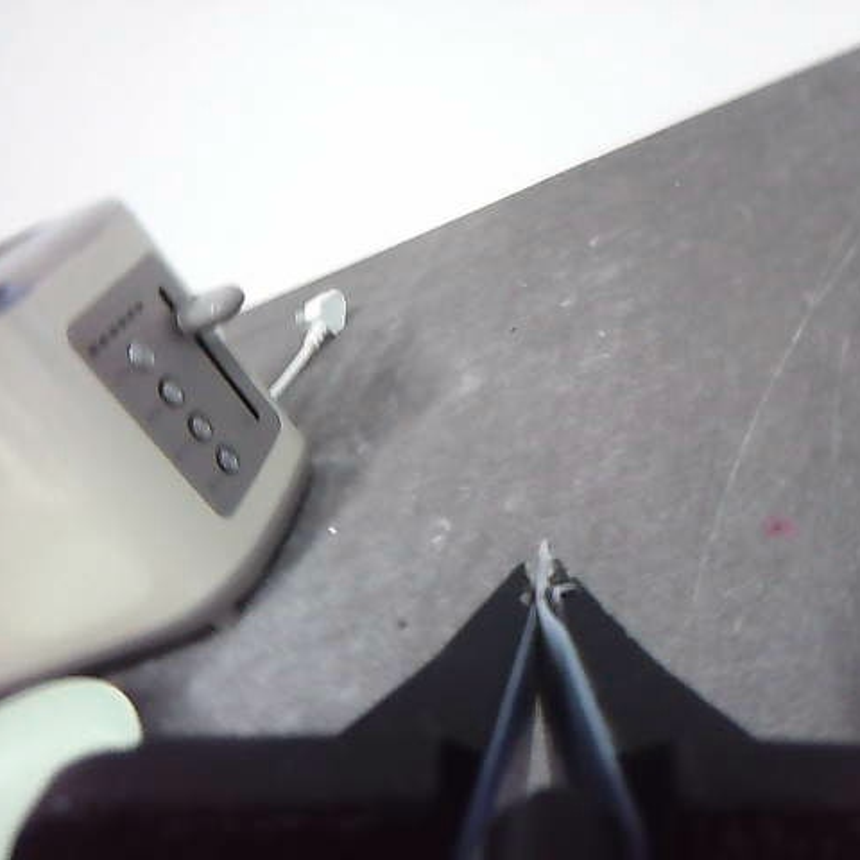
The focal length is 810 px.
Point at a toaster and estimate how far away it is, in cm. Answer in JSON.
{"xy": [135, 470], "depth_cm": 35.5}
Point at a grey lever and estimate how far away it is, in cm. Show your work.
Pixel: (210, 309)
Edge pixels: (176, 322), (242, 294)
Span in pixels = sqrt((242 - 176)^2 + (322 - 294)^2) = 72 px
Physical span ≈ 3.4 cm
Distance = focal length * physical span / span in pixels = 810 * 3.4 / 72 = 38.2 cm
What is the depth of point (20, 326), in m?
0.32
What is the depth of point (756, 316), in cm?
41.6
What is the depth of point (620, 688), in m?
0.09
